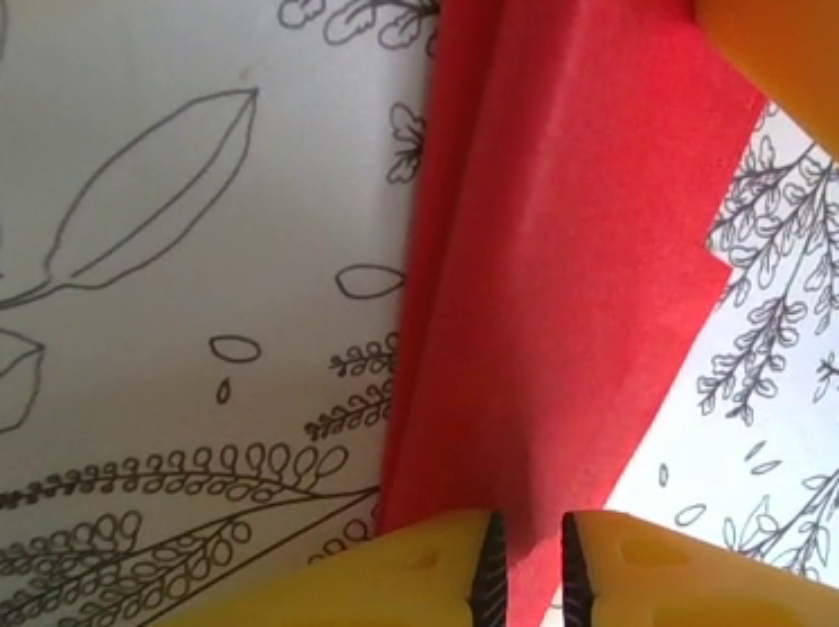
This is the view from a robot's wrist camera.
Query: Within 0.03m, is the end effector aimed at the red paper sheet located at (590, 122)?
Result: no
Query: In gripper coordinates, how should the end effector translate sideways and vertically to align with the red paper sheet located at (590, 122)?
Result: 0.005m right, 0.044m up
